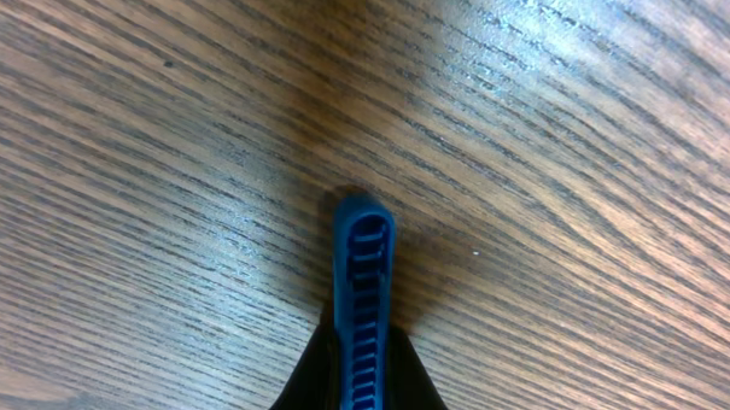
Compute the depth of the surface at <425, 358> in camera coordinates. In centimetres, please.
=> ~9.8 centimetres.
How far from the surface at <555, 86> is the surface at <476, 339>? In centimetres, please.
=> ~6.0 centimetres.
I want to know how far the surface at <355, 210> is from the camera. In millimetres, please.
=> ~79 millimetres.
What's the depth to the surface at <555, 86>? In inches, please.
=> ~2.8 inches.
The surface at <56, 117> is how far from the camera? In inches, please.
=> ~3.0 inches.
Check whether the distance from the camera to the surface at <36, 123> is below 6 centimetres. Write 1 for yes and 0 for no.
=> 0
